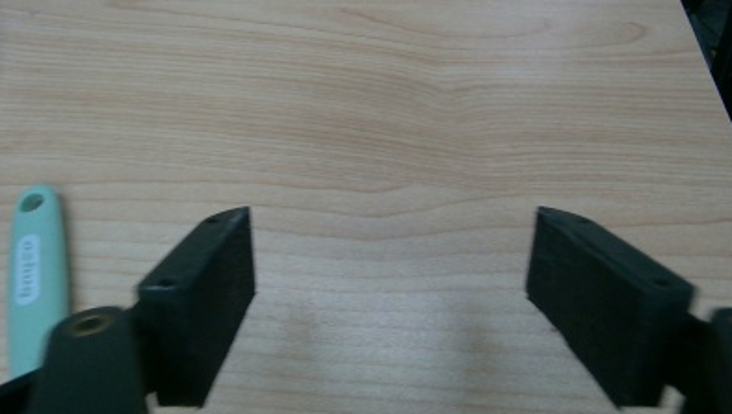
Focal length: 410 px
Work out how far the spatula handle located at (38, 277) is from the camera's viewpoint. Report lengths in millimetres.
It's 125mm away.
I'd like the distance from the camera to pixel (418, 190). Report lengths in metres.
The camera is 0.148m from pixel (418, 190).
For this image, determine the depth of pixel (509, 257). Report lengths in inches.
That's 5.4in.
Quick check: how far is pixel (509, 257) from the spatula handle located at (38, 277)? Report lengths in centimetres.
Somewhere around 15.3cm.
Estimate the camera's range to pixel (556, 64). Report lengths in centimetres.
It's 17.6cm away.
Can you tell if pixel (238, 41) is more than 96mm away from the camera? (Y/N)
Y
